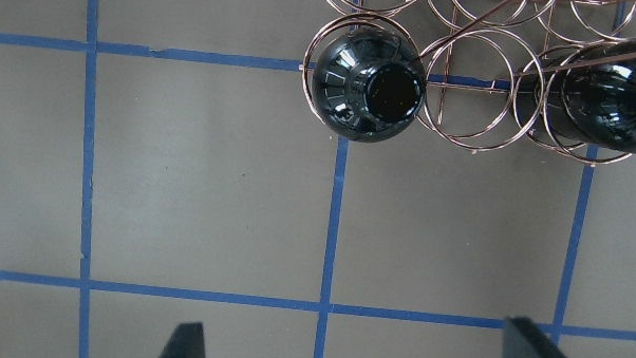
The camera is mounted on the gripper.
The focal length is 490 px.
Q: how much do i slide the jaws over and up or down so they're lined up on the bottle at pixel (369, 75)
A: Right 0.4in, then up 3.4in.
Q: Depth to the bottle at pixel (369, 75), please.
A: 8.2in.
